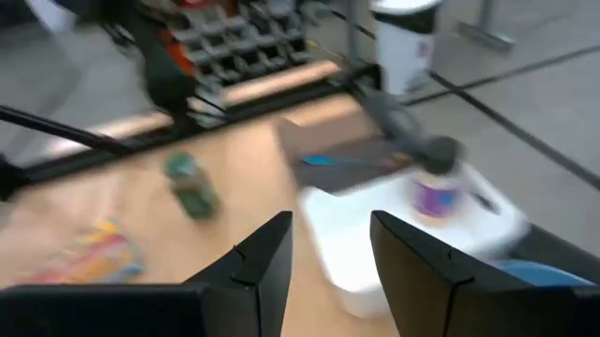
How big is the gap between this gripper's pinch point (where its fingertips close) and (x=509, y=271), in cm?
24.6

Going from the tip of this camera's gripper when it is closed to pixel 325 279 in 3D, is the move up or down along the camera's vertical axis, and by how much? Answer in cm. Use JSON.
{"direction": "down", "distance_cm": 11.3}

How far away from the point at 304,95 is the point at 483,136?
1.51 m

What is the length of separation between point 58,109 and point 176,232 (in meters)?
3.45

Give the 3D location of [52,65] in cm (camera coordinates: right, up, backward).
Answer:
(-333.8, 141.0, -401.2)

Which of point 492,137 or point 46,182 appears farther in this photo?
point 492,137

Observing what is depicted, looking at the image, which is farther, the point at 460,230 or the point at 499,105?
the point at 499,105

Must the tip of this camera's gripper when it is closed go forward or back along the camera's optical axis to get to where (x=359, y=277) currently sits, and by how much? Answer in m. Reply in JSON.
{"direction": "forward", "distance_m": 0.243}

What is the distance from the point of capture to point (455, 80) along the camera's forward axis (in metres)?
2.25

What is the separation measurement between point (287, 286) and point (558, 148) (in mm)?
2023

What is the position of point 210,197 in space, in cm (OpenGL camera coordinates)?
(-13.7, -4.1, -45.7)

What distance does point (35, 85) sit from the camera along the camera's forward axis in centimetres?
357.3

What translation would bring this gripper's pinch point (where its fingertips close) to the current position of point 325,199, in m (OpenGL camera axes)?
(0.020, -0.018, -0.266)

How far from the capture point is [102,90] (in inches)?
125.17

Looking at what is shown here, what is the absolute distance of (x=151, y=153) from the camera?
2.108 feet

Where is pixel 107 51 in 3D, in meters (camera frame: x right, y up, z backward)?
(-2.691, 1.643, -4.161)

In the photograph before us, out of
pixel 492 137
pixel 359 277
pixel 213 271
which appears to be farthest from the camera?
pixel 492 137

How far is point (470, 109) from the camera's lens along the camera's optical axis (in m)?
1.97

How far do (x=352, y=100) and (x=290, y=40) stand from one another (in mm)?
1726

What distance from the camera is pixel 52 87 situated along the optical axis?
3.47 meters

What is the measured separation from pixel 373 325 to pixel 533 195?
1.48 meters

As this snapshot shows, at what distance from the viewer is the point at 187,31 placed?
6.589 ft

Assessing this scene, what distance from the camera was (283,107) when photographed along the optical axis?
667 millimetres

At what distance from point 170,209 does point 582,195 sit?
5.634 feet

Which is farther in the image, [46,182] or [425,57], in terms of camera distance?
[425,57]

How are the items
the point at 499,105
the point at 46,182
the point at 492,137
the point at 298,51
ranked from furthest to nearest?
the point at 298,51 > the point at 499,105 > the point at 492,137 > the point at 46,182

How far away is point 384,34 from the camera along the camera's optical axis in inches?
77.88
